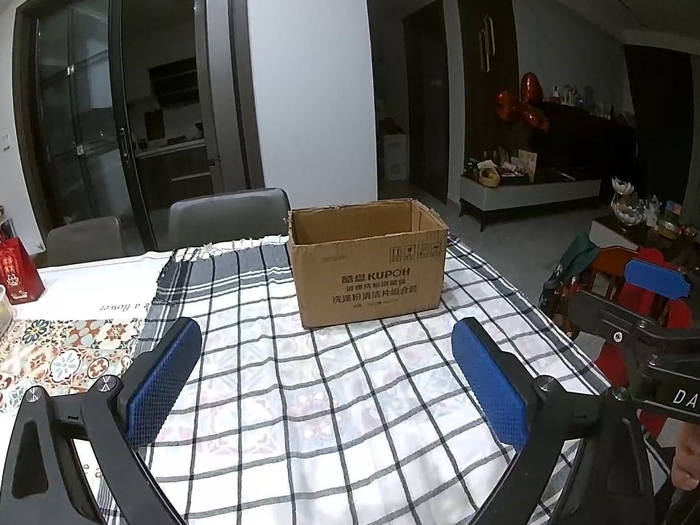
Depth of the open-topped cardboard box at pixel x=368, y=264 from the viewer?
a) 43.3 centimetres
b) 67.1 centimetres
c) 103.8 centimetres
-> a
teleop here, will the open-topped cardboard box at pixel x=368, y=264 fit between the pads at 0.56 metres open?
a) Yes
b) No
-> a
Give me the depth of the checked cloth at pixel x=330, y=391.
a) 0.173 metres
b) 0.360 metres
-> b
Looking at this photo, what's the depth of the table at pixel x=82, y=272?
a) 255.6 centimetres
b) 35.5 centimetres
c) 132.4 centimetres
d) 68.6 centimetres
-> d
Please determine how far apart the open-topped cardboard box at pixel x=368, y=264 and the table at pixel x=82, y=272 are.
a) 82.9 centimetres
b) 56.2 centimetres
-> a
